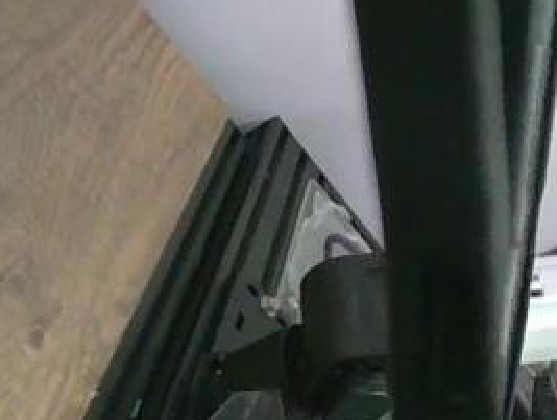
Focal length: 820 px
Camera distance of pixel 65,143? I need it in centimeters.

53.1

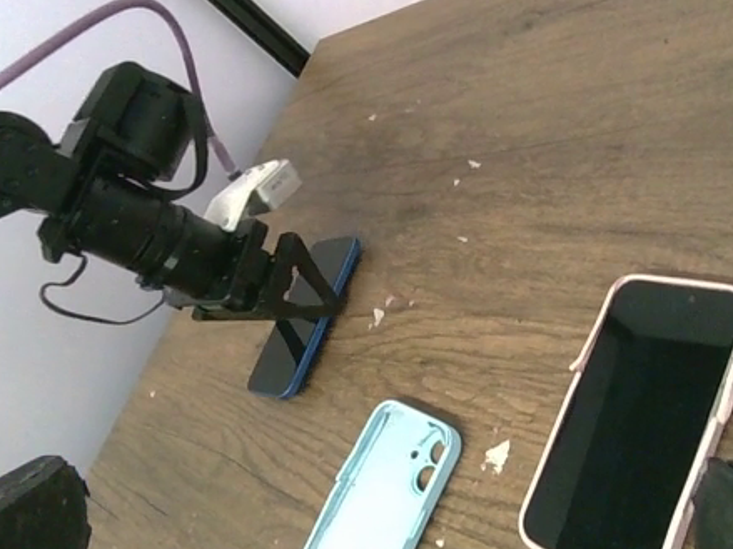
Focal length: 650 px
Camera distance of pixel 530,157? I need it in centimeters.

46.7

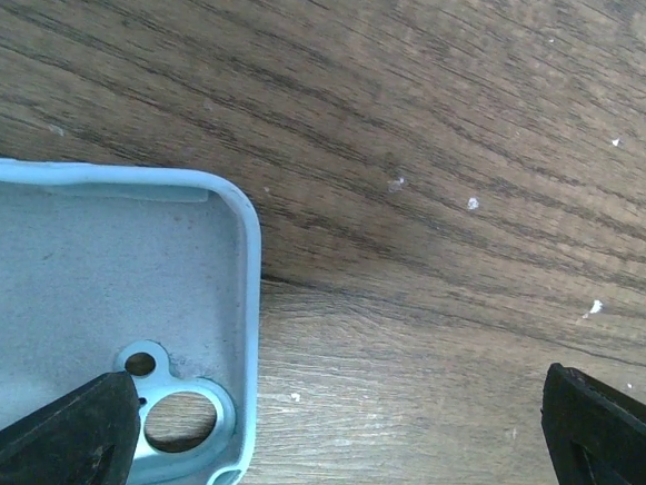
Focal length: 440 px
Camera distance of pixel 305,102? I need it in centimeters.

10.3

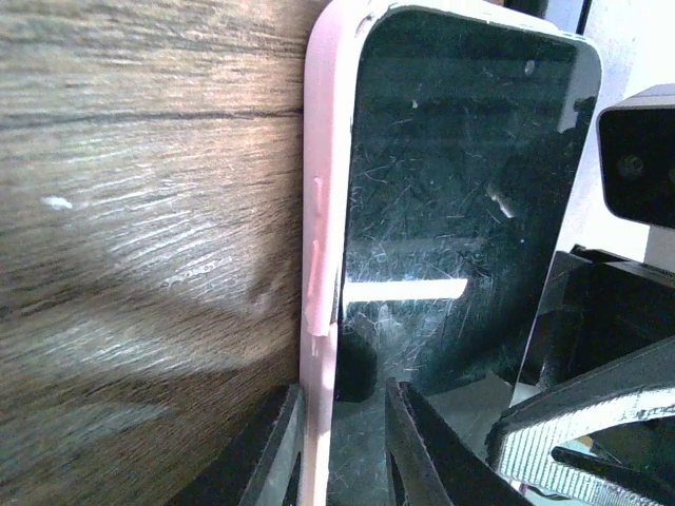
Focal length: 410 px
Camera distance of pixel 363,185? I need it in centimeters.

7.7

